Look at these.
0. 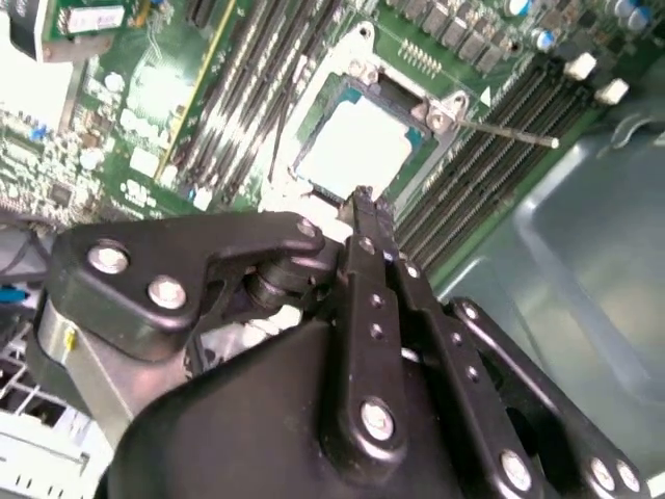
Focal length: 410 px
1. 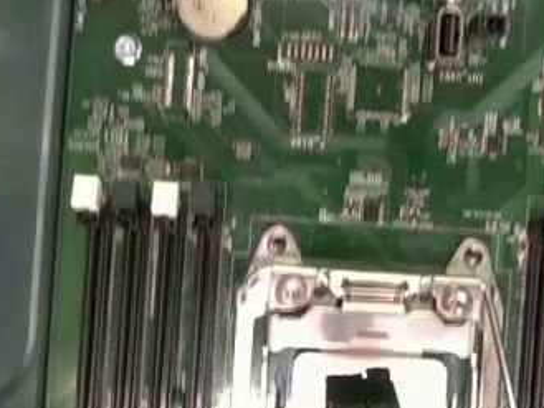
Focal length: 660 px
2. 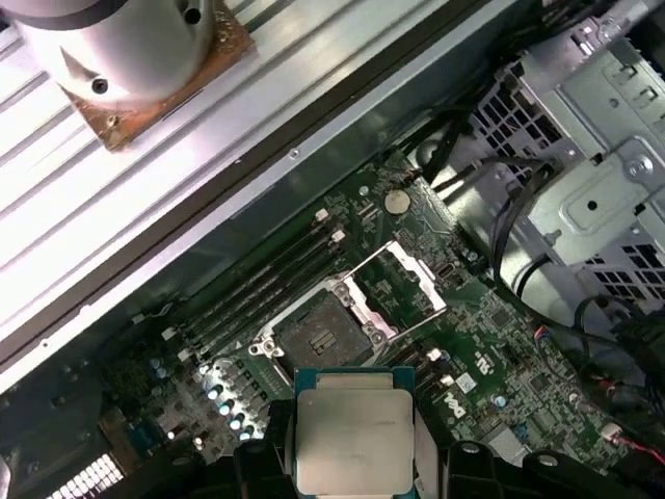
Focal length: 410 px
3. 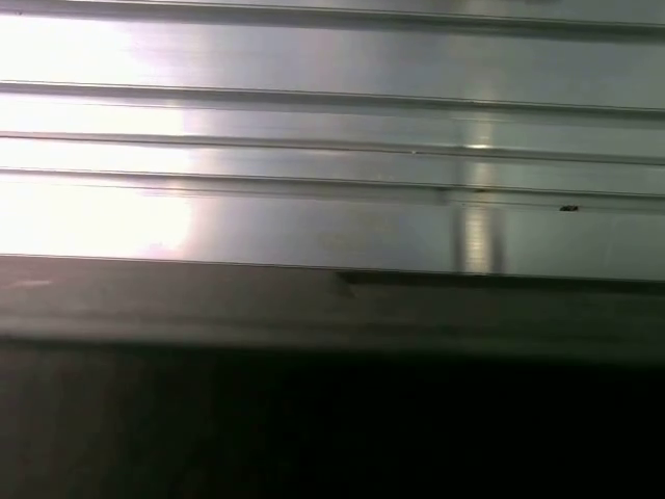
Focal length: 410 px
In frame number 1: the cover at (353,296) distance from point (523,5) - 0.097 m
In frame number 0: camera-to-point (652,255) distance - 0.147 m
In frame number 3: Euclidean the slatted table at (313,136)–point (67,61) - 0.120 m
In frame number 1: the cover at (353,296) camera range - 0.184 m
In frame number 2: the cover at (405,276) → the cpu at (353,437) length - 0.194 m
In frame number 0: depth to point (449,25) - 0.179 m
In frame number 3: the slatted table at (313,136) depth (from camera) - 0.197 m
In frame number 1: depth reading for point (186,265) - 0.189 m
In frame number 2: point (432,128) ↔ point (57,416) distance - 0.336 m
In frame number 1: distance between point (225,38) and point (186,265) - 0.064 m
